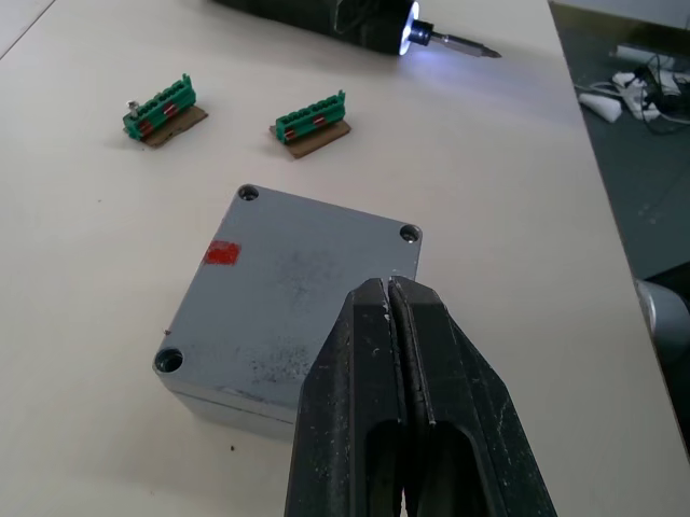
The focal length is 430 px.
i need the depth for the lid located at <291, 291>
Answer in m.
0.134
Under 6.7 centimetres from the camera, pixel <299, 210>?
nope
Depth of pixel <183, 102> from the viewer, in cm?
24.2
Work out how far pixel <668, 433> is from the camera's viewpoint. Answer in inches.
6.8
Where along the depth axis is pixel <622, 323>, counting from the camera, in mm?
201
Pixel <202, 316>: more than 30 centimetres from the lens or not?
nope
